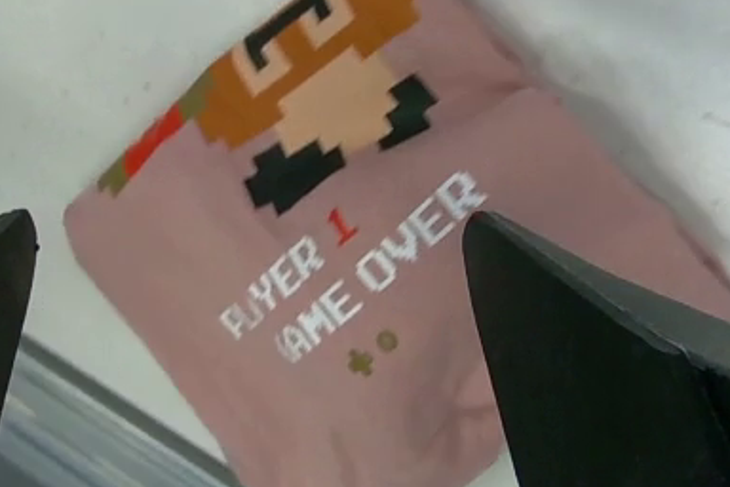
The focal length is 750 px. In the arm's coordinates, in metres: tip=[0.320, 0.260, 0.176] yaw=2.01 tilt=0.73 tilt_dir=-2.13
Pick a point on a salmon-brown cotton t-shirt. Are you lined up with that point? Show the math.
Salmon-brown cotton t-shirt: pixel (270, 236)
Going straight down, the gripper lands at: (414, 97)
Gap right in the picture ≈ -0.053 m
Gap up in the picture ≈ -0.061 m
Picture right, in the arm's axes = (cos(yaw), sin(yaw)) = (cos(2.01), sin(2.01)) = (-0.425, 0.905)
Picture up, in the arm's axes = (-sin(yaw), cos(yaw)) = (-0.905, -0.425)
Move = gap right × picture right + gap up × picture up = -0.053 × (-0.425, 0.905) + (-0.061) × (-0.905, -0.425) = (0.078, -0.022) m
Goal = tip + move = (0.320, 0.260) + (0.078, -0.022) = (0.398, 0.238) m
Distance to move = √(0.078² + (-0.022)²) = 0.081 m
Lined up (within 0.02 m)? 0.081 ≥ 0.02, so no
